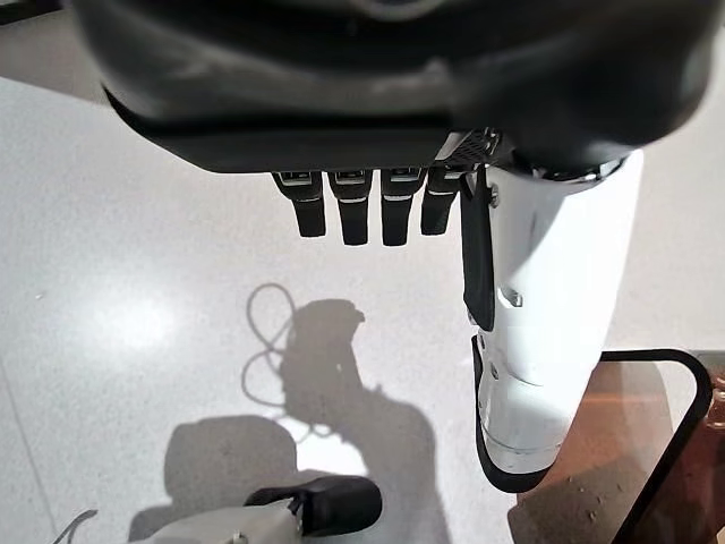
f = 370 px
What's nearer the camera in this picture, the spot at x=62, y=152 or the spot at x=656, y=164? spot at x=62, y=152
